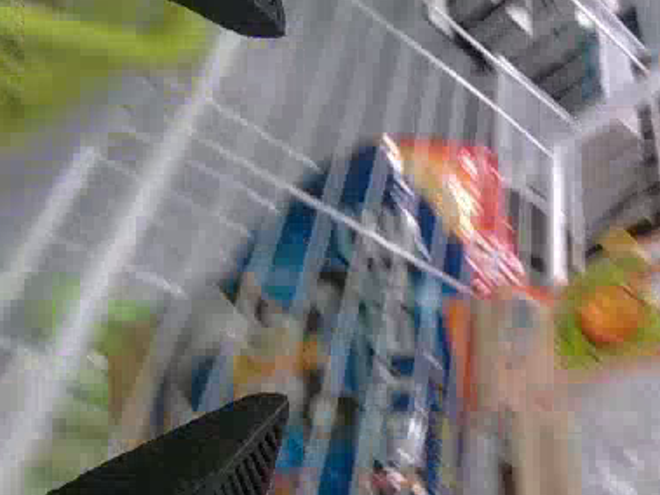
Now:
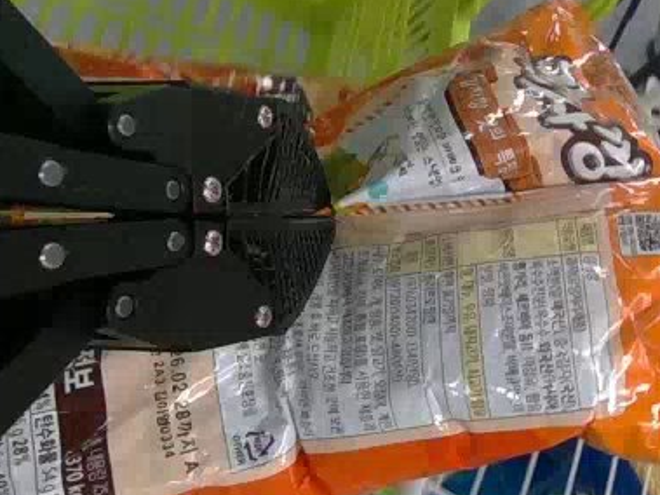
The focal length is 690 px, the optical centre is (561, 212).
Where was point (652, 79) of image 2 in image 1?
out of view
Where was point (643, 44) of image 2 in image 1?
out of view
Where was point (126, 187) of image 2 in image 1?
on the gripper
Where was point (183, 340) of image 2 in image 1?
on the gripper
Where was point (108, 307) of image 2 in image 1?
on the gripper
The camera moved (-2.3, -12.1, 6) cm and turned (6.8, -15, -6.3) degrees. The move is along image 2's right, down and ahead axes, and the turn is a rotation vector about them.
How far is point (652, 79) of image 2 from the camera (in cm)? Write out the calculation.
In image 1: out of view, so can't triangulate
Depth ≈ 259.4 cm
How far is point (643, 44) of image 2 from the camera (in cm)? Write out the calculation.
In image 1: out of view, so can't triangulate
Depth ≈ 273.0 cm
